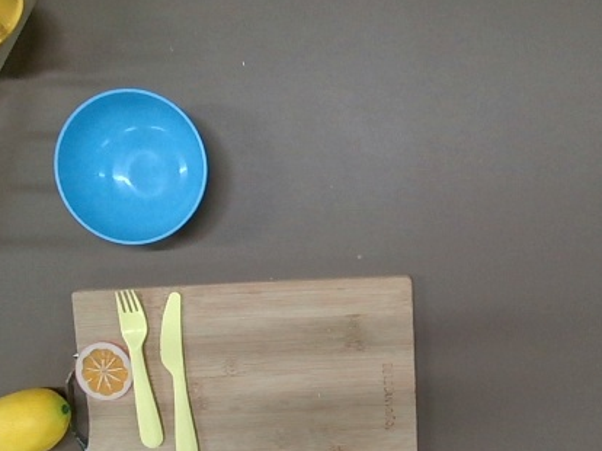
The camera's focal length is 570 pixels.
Q: The orange seen at [102, 365] width?
Options: 0.053 m | 0.258 m | 0.117 m
A: 0.053 m
Q: If I'm looking through this camera, how far away is the orange seen at [102, 365]?
Options: 0.548 m | 0.907 m
A: 0.548 m
Q: What distance separates the wooden cutting board from the camera?
Options: 0.311 m | 0.974 m | 0.550 m
A: 0.550 m
